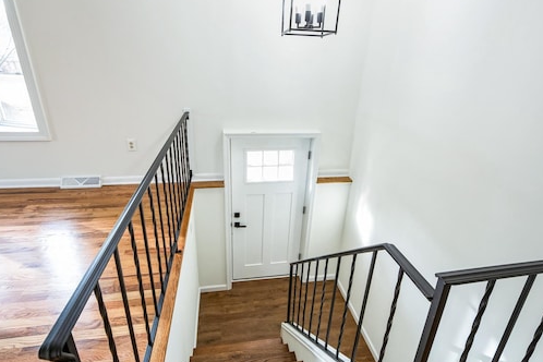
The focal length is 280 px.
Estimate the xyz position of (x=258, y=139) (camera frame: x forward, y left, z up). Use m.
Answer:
(3.14, 0.14, 0.49)

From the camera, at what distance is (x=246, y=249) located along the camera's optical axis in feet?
12.4

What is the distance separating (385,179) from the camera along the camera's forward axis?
279 cm

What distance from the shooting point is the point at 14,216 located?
2.32 metres

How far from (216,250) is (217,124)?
1.62 m

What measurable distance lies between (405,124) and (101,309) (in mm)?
2484

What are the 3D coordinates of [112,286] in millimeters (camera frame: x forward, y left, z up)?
(1694, 950, -622)

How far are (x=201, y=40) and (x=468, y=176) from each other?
2.50 meters

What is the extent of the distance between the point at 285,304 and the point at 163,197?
85.0 inches

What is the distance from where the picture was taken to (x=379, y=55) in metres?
2.71

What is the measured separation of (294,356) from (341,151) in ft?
7.34

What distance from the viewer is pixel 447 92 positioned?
1.96 m

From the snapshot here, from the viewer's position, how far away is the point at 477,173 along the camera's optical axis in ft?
5.84

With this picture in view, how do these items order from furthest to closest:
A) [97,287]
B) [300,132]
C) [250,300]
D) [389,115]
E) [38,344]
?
[250,300] > [300,132] > [389,115] > [38,344] > [97,287]

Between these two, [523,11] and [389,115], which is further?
[389,115]

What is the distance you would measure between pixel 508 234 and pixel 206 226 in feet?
9.23

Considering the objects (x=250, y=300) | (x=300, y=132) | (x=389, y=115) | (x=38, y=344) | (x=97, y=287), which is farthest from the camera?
(x=250, y=300)

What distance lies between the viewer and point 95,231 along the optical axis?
7.21ft

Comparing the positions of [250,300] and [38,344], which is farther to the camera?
[250,300]

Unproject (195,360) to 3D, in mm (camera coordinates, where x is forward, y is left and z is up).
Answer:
(2649, 697, -1633)

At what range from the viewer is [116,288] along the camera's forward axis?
5.50 ft

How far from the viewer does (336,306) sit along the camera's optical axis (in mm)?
3766

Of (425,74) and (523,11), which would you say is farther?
(425,74)
